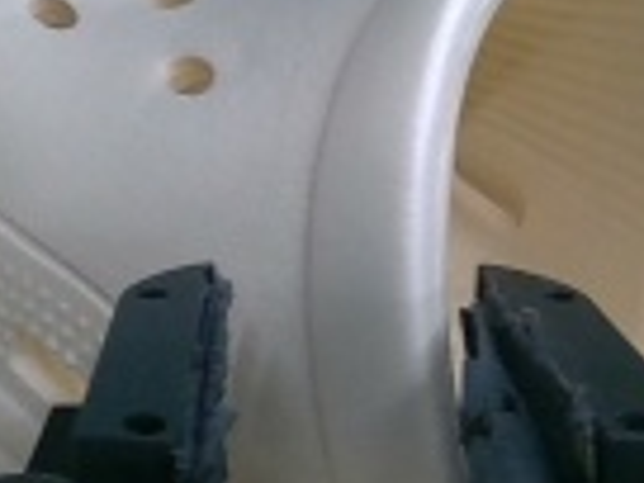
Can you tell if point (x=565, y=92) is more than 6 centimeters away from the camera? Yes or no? yes
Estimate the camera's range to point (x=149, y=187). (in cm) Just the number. 11.4
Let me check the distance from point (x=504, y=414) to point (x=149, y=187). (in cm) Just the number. 4.8
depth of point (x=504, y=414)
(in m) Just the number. 0.087
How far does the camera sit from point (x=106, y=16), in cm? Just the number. 13.5
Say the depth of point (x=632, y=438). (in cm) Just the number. 7.2
